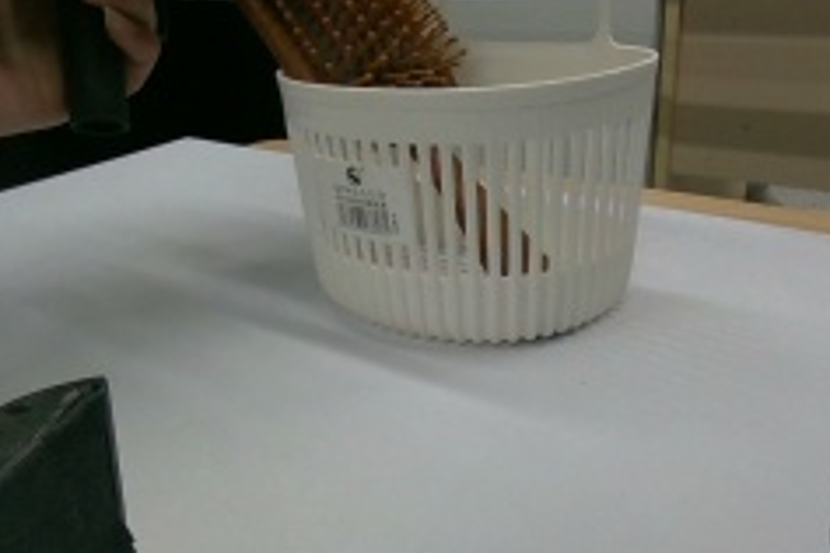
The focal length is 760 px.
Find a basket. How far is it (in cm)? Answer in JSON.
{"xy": [471, 201], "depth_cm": 27.5}
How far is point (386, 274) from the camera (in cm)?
30.3
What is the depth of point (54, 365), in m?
0.323
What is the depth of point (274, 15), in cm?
32.9
